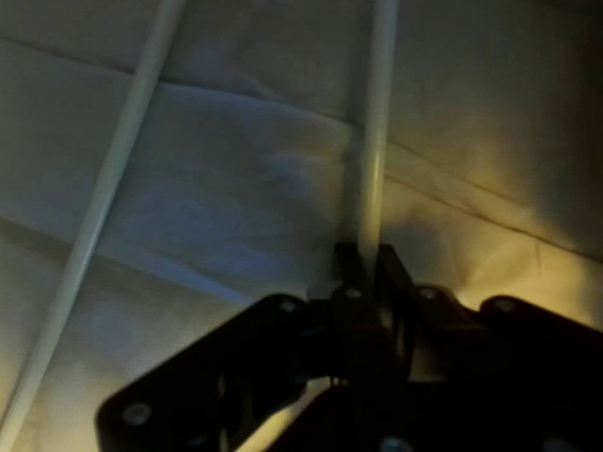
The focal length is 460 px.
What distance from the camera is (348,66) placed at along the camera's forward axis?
15.5cm

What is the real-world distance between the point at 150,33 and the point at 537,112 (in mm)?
132

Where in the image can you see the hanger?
(377, 132)

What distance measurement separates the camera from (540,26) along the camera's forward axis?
0.151m

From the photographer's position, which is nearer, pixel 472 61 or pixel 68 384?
pixel 472 61

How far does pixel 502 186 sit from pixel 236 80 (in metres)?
0.101

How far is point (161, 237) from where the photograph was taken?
0.175 metres

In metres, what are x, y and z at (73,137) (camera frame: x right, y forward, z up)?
(-0.082, 0.162, 0.032)

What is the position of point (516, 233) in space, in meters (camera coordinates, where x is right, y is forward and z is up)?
(0.078, 0.173, -0.003)

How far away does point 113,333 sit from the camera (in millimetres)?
189

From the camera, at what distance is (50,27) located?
0.151 meters

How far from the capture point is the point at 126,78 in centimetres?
15.6

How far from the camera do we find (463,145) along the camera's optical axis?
0.535 feet

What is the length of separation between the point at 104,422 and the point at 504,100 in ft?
0.492

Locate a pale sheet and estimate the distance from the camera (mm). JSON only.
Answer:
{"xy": [224, 207], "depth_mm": 171}

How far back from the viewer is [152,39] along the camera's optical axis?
0.500 ft

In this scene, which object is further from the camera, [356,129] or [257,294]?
[257,294]

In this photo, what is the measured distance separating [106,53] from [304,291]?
0.368 feet
